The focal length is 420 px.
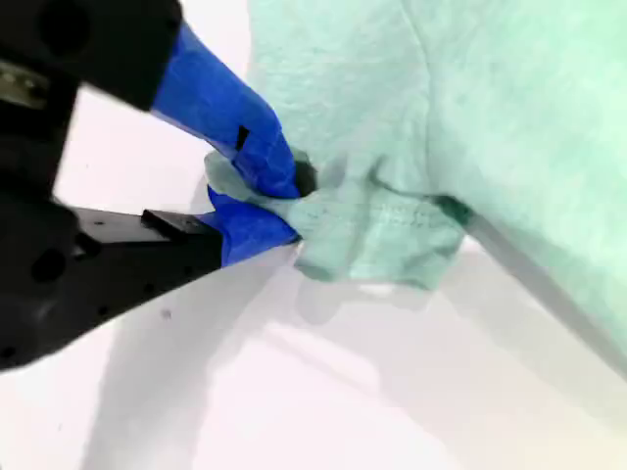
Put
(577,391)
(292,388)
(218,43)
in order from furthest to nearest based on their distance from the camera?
(218,43), (292,388), (577,391)

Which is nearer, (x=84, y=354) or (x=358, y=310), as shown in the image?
(x=358, y=310)

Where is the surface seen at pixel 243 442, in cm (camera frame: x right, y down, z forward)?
(-3.1, 8.0, 14.5)

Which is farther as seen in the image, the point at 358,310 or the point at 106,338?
the point at 106,338

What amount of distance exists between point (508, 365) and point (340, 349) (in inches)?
1.97

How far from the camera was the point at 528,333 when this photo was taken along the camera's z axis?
11.1cm

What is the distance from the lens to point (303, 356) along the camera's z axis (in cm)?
14.2

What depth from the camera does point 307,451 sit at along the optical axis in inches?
5.25

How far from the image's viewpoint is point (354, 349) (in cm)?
13.3

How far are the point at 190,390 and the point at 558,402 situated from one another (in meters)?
0.12

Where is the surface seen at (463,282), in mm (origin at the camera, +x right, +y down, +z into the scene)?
(37, 18, 121)

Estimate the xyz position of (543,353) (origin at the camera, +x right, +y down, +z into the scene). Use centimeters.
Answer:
(5.2, 3.5, 10.8)

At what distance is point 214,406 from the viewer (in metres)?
0.15

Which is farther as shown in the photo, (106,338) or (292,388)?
(106,338)

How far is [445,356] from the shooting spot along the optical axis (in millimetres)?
119

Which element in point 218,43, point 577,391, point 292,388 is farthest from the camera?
point 218,43

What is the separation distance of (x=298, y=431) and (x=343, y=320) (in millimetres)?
41

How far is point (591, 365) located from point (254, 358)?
0.10m

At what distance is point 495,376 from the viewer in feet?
0.37

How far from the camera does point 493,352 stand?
0.11 meters

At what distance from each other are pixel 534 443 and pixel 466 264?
4.9 centimetres

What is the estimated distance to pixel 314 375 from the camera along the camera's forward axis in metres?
0.14
